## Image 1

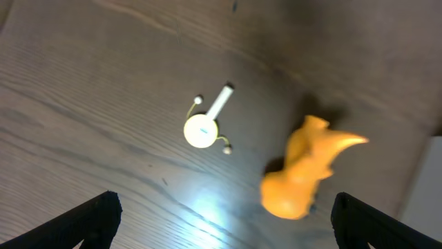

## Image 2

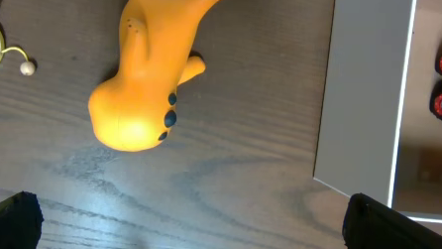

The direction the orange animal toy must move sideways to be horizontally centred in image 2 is right.
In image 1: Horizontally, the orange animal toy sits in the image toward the right.
